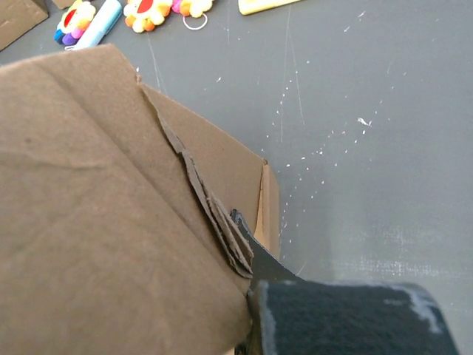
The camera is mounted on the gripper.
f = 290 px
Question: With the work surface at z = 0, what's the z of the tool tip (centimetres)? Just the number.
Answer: 13.2

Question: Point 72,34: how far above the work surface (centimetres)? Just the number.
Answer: 1.8

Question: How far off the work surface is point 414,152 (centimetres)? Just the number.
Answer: 0.0

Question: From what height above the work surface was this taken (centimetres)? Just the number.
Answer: 27.5

